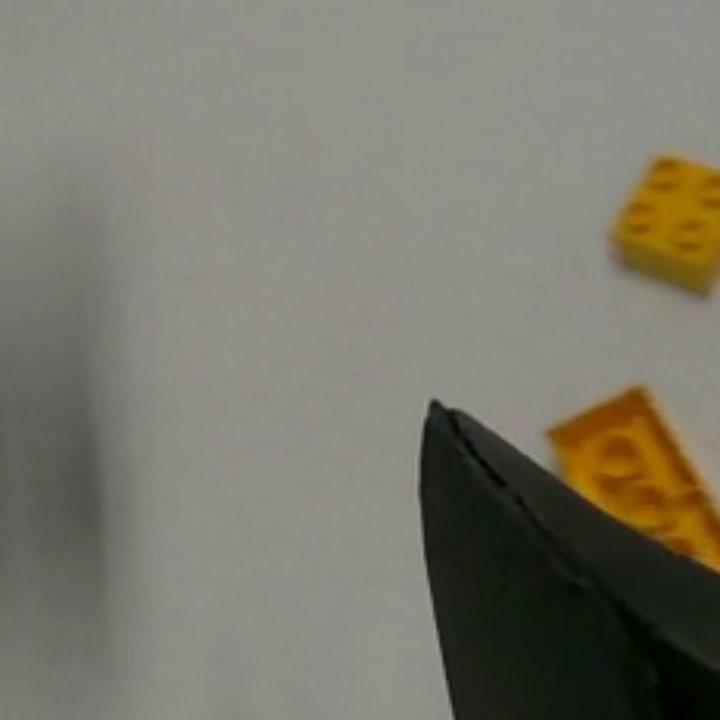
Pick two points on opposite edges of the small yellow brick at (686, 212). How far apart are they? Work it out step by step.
True span: about 3.5 cm
Edges: (655, 276), (708, 170)
Span in the image = sqrt((708 - 655)^2 + (276 - 170)^2) = 119 px
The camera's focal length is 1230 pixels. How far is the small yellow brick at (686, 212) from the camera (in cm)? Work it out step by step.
Distance from the camera = focal length * true span / span in the image = 1230 * 3.5 / 119 = 36.2 cm
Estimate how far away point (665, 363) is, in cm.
36.4
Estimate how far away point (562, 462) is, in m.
0.344
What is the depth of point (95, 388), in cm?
45.5
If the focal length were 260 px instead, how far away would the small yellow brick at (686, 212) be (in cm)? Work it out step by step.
Distance from the camera = focal length * true span / span in the image = 260 * 3.5 / 119 = 7.6 cm
